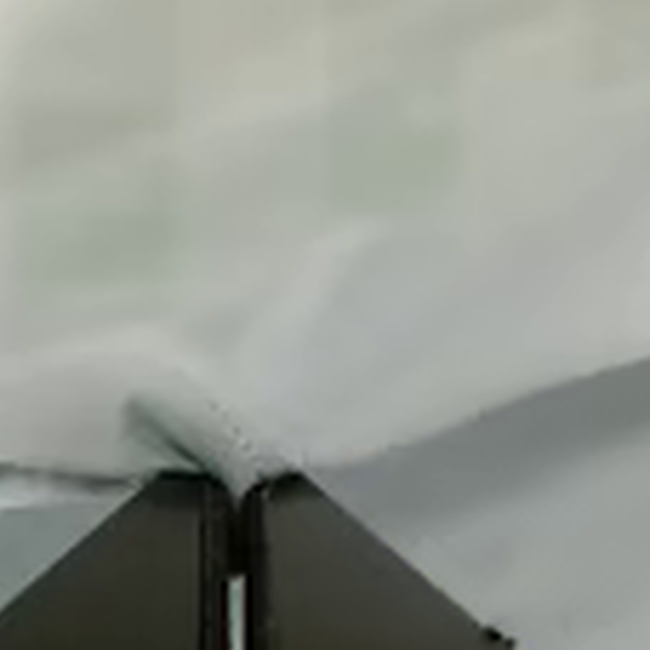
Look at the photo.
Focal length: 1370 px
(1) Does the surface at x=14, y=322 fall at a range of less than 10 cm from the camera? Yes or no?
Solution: No
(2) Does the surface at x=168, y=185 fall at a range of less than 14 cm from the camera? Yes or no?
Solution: No
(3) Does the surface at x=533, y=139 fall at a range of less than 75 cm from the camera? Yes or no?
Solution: Yes
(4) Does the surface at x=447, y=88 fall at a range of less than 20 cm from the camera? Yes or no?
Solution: No
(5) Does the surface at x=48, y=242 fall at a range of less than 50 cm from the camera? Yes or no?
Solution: Yes
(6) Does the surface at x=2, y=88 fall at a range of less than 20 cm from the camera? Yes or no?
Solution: No
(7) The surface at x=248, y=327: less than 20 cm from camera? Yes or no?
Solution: No
